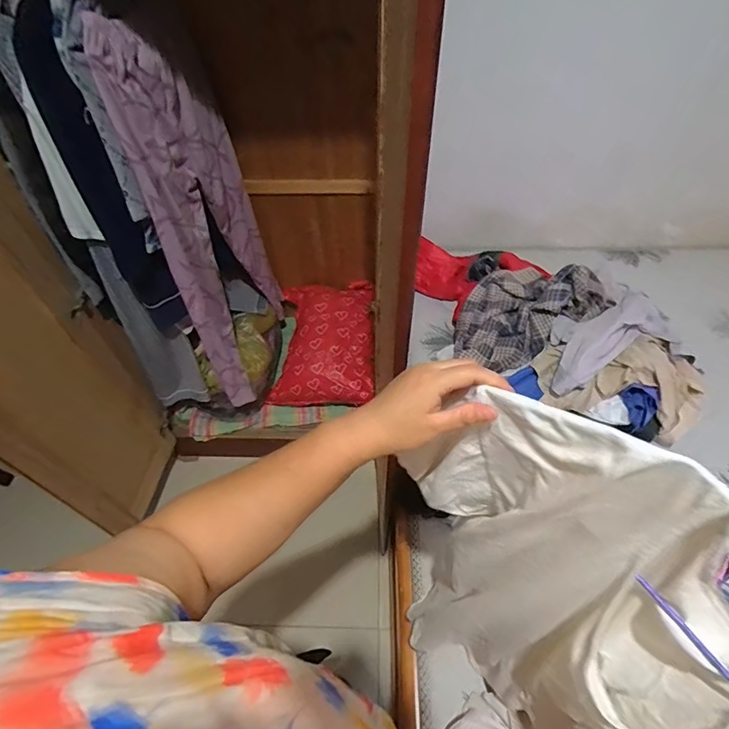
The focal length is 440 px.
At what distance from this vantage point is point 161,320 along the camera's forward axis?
3.903 ft

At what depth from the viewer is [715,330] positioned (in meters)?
1.342

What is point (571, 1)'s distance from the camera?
105.8 cm

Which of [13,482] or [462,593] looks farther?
[13,482]

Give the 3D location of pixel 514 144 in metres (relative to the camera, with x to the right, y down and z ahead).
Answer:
(0.423, -0.619, 1.278)

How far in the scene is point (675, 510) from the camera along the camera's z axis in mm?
280

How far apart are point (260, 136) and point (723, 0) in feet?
3.769

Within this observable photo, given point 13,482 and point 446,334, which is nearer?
point 446,334

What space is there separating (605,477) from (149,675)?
305 millimetres

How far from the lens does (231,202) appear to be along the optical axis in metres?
1.226

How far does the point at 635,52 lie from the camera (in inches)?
45.34

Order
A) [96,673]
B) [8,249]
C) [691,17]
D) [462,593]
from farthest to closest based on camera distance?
1. [691,17]
2. [8,249]
3. [462,593]
4. [96,673]

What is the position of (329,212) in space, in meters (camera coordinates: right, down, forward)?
(-0.113, -0.490, 1.449)

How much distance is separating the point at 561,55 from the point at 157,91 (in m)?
0.965

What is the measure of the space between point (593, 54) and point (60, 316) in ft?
4.759

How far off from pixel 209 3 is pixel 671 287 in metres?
1.464

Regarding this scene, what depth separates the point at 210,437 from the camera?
1.533 meters

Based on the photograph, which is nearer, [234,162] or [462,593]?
[462,593]

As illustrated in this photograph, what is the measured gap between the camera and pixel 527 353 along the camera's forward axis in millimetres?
1136

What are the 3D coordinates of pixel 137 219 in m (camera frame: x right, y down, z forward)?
(-0.466, -0.297, 0.912)

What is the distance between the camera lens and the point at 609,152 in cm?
131.0

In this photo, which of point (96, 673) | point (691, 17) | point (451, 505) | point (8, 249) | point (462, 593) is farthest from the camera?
point (691, 17)

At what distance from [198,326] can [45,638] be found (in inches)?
40.66
